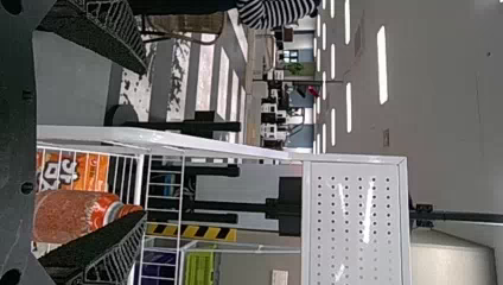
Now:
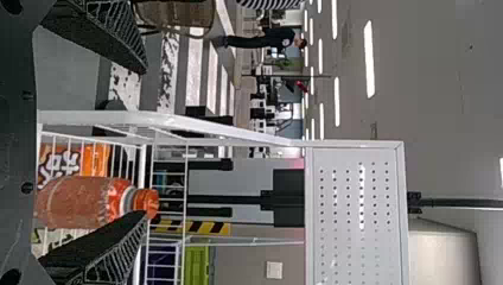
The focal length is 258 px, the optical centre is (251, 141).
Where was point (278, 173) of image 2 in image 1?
[284, 182]
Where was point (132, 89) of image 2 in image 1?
[142, 94]
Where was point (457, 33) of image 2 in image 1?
[474, 39]
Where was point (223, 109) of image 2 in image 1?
[233, 114]
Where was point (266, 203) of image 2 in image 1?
[271, 211]
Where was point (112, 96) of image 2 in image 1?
[122, 101]
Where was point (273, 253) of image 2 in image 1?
[279, 262]
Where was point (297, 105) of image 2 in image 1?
[308, 109]
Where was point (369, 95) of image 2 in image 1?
[382, 101]
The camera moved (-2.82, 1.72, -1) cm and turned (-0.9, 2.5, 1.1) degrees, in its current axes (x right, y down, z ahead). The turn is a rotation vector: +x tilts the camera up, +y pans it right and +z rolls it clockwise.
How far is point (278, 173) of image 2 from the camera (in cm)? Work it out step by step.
Match in image 1: (284, 182)
Lens distortion: small
Without the rotation = (284, 182) rotated by (0.9, -2.5, -1.1) degrees = (273, 177)
Parallax in x = 273 - 278 = -5 px, too small to triangulate
Depth by eye ≈ 151.6 cm
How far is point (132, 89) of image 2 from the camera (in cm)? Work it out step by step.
Match in image 1: (142, 94)
Lens distortion: small
Without the rotation = (142, 94) rotated by (0.9, -2.5, -1.1) degrees = (127, 91)
Parallax in x = 127 - 132 = -5 px, too small to triangulate
Depth by eye ≈ 213.3 cm
